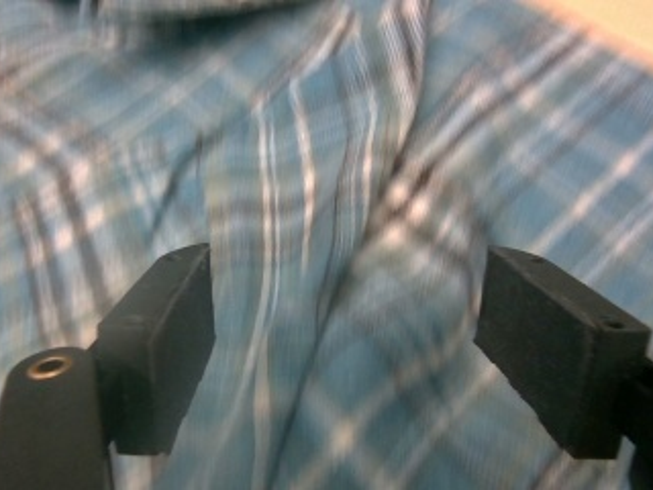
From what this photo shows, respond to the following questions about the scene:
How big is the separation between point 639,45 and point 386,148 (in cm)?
11.6

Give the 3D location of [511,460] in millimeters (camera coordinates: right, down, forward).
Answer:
(50, 58, 122)

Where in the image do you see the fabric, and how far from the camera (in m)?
(325, 205), 0.160 m

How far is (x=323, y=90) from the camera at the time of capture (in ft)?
0.624

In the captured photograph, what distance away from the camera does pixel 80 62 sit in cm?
21.0

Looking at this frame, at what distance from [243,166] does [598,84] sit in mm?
140

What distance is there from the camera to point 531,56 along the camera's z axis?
0.622 feet

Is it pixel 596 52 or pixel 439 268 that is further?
pixel 596 52

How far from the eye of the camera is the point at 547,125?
164mm

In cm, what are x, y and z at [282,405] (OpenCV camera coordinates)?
(-1.3, 4.7, 13.0)

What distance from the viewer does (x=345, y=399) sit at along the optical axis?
130mm

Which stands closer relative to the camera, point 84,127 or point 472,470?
point 472,470

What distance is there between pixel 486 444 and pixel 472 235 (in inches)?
2.50

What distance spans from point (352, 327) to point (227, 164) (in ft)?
0.271

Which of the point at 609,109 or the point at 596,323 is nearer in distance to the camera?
the point at 596,323

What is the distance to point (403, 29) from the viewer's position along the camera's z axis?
0.673 feet

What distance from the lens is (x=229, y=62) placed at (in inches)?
7.94

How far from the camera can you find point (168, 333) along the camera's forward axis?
0.070 metres
